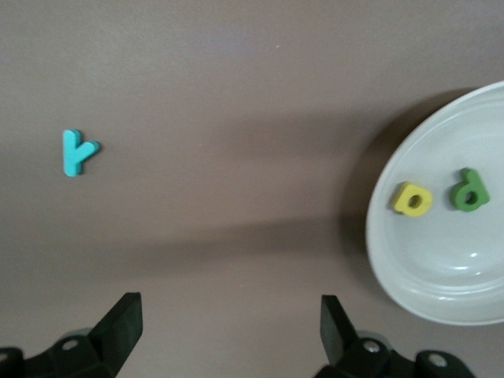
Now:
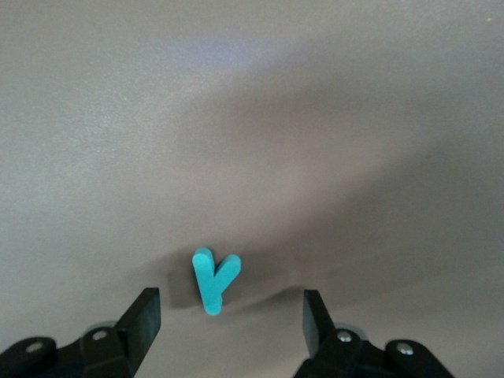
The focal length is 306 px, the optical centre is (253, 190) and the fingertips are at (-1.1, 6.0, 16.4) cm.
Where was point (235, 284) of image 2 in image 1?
[91, 161]
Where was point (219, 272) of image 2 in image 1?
[80, 148]
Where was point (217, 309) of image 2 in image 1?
[73, 173]
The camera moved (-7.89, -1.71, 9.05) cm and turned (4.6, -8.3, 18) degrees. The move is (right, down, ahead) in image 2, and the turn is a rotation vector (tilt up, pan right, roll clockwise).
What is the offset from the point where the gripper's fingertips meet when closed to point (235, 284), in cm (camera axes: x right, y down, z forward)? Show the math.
In image 1: (91, 161)
Lens distortion: small
With the camera's turn undone = (91, 161) rotated by (-4.6, 8.3, -18) degrees = (146, 228)
Parallax in x = 146 - 235 = -89 px
Pixels from centre = 146 - 253 = -107 px
Depth = (focal length * move right - pixels from centre * move ahead) / parallax = (306 * (-7.89) - (-107) * 9.05) / (-89) = (-2414.34 - (-968.35)) / (-89) = -1445.99 / (-89) = 16.2 cm
Right of the camera = (x - centre x) * depth / focal length = (235 - 253) * 16.2 / 306 = -1.0 cm
Down from the camera = (y - centre y) * depth / focal length = (284 - 190) * 16.2 / 306 = 5.0 cm
From the fingertips = (right, down, depth) - fingertips = (-1.0, 5.0, 16.2) - (-1.1, 6.0, 16.4) = (0.1, -1.0, -0.2) cm
Between the fingers? yes
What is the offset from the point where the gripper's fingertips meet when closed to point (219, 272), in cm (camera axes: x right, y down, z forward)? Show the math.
In image 1: (80, 148)
Lens distortion: small
With the camera's turn undone = (80, 148) rotated by (-4.6, 8.3, -18) degrees = (134, 219)
Parallax in x = 134 - 219 = -85 px
Pixels from centre = 134 - 253 = -119 px
Depth = (focal length * move right - pixels from centre * move ahead) / parallax = (306 * (-7.89) - (-119) * 9.05) / (-85) = (-2414.34 - (-1076.95)) / (-85) = -1337.39 / (-85) = 15.7 cm
Right of the camera = (x - centre x) * depth / focal length = (219 - 253) * 15.7 / 306 = -1.7 cm
Down from the camera = (y - centre y) * depth / focal length = (272 - 190) * 15.7 / 306 = 4.2 cm
From the fingertips = (right, down, depth) - fingertips = (-1.7, 4.2, 15.7) - (-1.1, 6.0, 16.4) = (-0.6, -1.8, -0.7) cm
Between the fingers? no
